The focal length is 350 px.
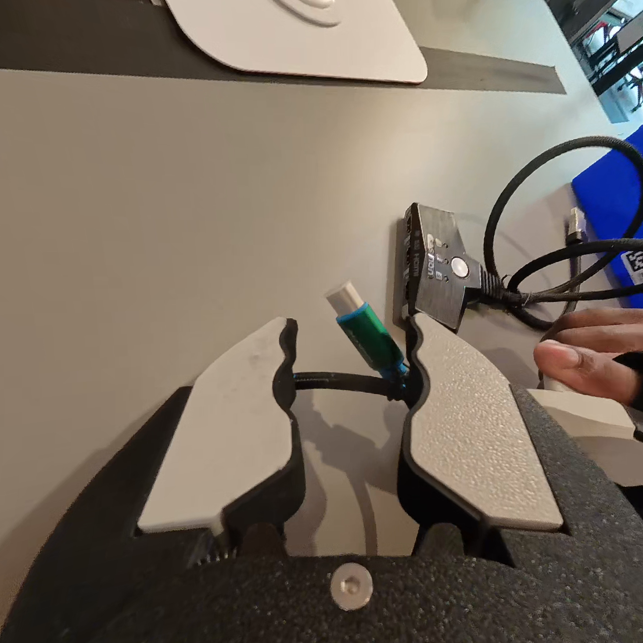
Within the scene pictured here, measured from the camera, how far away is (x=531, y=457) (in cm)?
6.7

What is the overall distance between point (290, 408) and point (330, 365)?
0.11 meters

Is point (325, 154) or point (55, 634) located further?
point (325, 154)

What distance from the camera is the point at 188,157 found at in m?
0.20

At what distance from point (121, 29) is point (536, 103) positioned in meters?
0.47

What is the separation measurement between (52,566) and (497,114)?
0.48 metres

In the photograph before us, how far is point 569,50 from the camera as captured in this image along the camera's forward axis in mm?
585

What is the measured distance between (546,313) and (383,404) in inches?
8.10

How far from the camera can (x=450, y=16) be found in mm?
407

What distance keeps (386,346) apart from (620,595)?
9.0 cm

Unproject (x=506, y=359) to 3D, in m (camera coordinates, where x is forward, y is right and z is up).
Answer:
(0.261, 0.146, -0.031)

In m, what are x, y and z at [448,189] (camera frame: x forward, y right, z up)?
(0.299, 0.110, 0.110)

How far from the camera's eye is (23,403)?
0.14m

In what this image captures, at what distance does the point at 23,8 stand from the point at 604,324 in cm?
33.3

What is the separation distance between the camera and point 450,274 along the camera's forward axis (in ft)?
0.77

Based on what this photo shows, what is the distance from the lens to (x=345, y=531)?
16.6cm

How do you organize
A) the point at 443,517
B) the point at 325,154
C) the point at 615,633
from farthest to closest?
the point at 325,154
the point at 443,517
the point at 615,633

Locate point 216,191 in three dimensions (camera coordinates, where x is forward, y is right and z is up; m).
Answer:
(0.201, -0.054, 0.068)

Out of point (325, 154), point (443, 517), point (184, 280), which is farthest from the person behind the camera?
point (325, 154)

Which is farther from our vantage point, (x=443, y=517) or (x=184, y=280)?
(x=184, y=280)

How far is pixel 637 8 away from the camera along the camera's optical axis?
10.584 ft

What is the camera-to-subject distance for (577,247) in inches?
8.75
